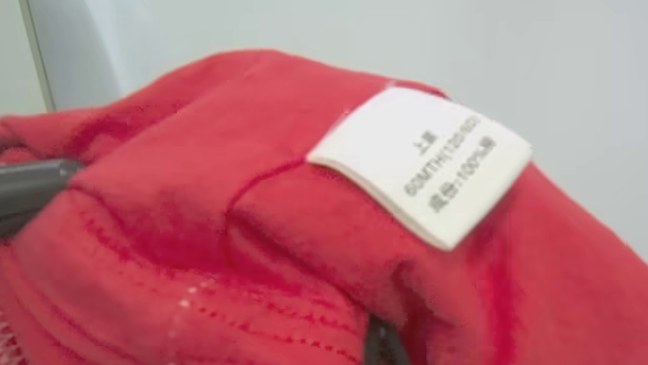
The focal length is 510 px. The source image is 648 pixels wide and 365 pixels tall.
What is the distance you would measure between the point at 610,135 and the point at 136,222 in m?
0.472

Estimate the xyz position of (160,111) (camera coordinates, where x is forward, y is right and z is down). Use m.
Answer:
(0.124, -0.037, -0.015)

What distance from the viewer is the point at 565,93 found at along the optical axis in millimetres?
480

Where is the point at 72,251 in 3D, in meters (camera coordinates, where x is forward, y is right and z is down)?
(0.097, -0.047, 0.013)

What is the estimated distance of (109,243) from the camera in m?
0.099

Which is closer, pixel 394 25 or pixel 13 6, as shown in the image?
pixel 394 25

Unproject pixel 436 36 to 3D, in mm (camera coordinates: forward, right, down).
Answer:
(548, 113, -145)

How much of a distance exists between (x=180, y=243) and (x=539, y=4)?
0.474m

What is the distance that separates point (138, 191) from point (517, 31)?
47.4cm

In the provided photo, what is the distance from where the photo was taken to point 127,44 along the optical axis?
2.867ft

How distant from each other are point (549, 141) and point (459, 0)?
0.529 ft

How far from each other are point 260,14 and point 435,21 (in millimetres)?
240

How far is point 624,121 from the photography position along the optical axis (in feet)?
1.486

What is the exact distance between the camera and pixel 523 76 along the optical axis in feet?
1.645

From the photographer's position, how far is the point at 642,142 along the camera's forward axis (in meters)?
0.446

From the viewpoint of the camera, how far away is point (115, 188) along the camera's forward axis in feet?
0.328

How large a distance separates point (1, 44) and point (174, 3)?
23.3cm

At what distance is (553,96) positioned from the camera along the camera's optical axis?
0.487m

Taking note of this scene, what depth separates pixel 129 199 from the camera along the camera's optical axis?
3.86 inches
